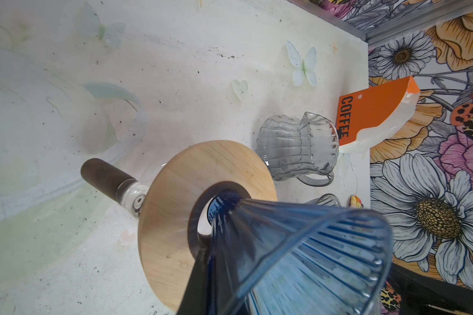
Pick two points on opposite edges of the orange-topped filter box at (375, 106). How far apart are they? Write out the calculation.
Real span ≈ 11.1 cm
Opposite edges: (370, 87), (385, 139)
Apparent span = √((385 - 370)² + (139 - 87)²) = 54 px
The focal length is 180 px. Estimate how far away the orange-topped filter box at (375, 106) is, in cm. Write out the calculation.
Distance from the camera = focal length × real span / apparent span = 180 × 11.1 / 54 = 37.0 cm
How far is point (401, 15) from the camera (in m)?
0.509
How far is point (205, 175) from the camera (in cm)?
12.8
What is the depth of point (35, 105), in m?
0.173
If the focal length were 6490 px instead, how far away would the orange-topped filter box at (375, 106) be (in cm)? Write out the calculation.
Distance from the camera = focal length × real span / apparent span = 6490 × 11.1 / 54 = 1334.1 cm
